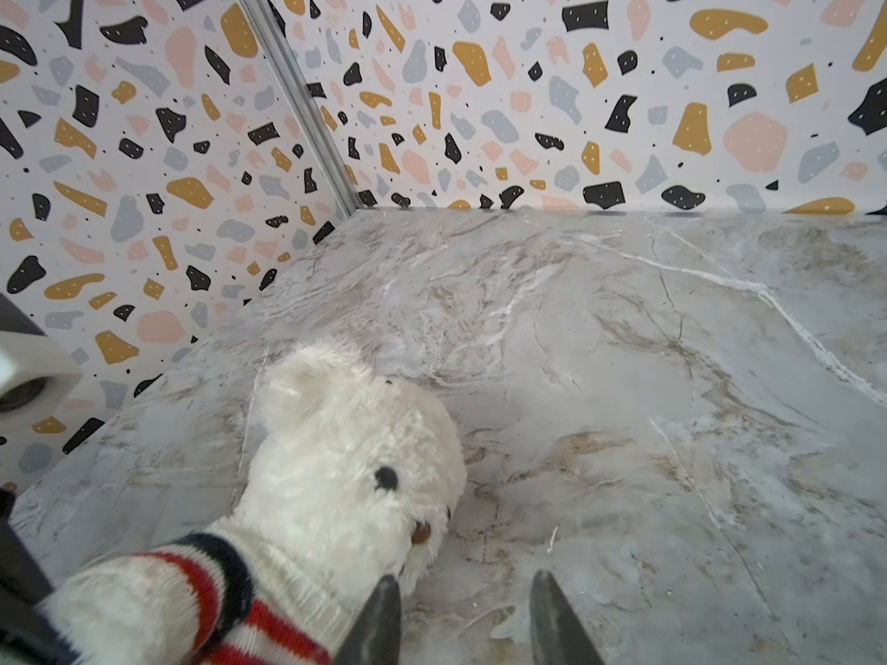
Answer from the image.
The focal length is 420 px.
Distance from the fingertips to the dark eye at pixel x=385, y=475: 5 inches.
Right now, the teddy bear is 5 inches from the gripper tips.
The straight-line distance between the gripper tips and the red-and-white striped sweater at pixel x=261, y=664 is 5 inches.
